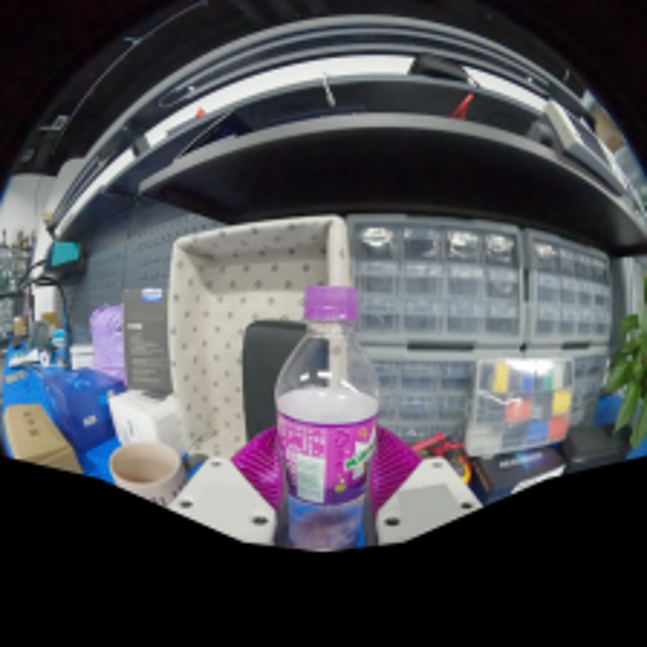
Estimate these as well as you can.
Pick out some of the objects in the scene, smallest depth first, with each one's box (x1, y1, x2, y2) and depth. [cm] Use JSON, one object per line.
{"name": "beige cup", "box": [110, 442, 188, 505], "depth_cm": 21.7}
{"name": "white box", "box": [110, 390, 188, 456], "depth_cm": 28.4}
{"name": "clear plastic organizer box", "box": [347, 214, 523, 347], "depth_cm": 32.4}
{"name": "clear plastic organizer box", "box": [364, 347, 477, 445], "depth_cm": 33.2}
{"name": "dark gray box", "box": [124, 289, 173, 393], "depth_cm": 36.8}
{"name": "polka dot fabric bin", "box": [168, 217, 352, 456], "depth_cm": 37.5}

